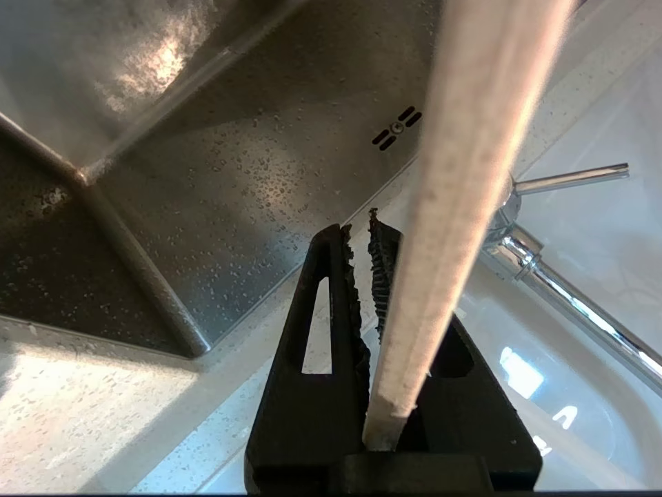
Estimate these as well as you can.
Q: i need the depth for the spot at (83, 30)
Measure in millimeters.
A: About 311 mm.
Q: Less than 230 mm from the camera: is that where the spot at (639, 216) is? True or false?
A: False
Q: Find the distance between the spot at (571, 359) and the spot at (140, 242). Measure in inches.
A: They're about 15.8 in apart.
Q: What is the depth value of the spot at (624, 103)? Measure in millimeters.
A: 484 mm or so.
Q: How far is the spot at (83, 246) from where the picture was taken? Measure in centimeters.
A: Looks like 30.5 cm.
